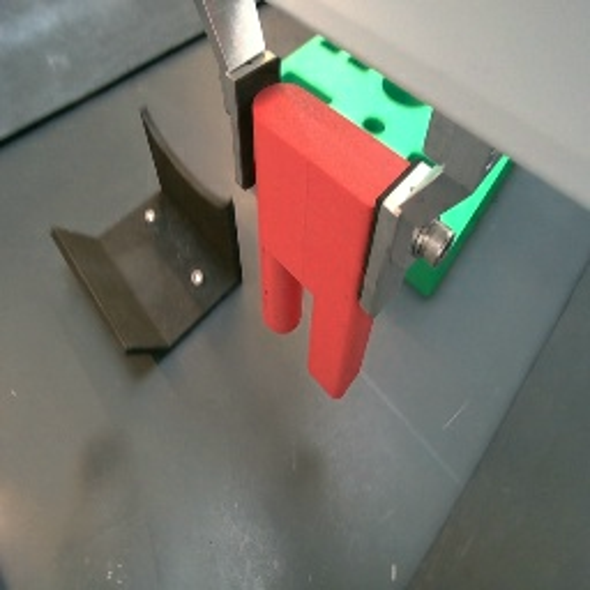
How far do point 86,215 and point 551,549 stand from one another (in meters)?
0.409

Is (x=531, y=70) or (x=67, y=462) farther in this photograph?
(x=67, y=462)

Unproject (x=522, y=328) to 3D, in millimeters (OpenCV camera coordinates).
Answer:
(199, 20, 304)

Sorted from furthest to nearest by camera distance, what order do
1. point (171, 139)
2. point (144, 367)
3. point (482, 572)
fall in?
point (171, 139)
point (144, 367)
point (482, 572)

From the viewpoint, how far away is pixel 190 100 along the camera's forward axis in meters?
0.439

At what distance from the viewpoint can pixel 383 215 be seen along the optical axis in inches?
4.20

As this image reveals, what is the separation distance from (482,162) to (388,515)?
0.669 ft

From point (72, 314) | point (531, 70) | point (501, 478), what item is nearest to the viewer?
point (531, 70)

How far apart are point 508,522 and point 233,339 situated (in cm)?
20.7

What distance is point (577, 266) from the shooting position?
0.333 m

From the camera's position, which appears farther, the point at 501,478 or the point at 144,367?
the point at 144,367

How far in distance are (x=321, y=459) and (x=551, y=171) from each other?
22.2 cm

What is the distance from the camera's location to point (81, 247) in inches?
11.93

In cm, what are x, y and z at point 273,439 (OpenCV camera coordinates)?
(-1.1, 7.7, 26.2)

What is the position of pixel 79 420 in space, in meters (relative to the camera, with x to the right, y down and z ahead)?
(-0.155, 0.069, 0.265)

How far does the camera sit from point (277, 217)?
15.3cm

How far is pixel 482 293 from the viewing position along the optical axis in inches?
12.55

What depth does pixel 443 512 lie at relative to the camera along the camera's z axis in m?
0.241

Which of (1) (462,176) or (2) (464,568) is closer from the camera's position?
(1) (462,176)

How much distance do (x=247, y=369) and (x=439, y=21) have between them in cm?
24.2

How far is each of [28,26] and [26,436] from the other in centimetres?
35.4

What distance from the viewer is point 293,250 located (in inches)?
6.09

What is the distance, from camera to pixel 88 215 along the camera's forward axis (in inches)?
13.97
